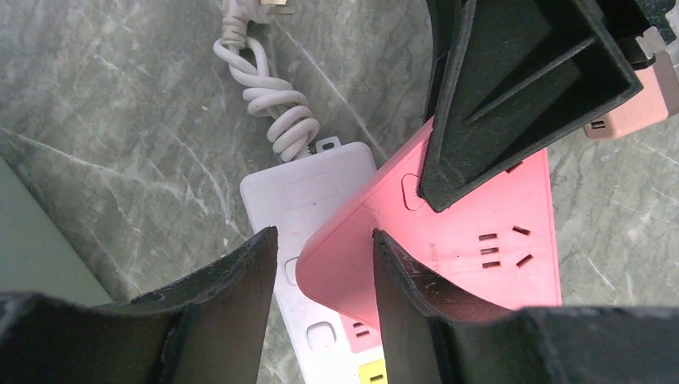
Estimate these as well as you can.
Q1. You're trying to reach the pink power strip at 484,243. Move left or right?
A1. right

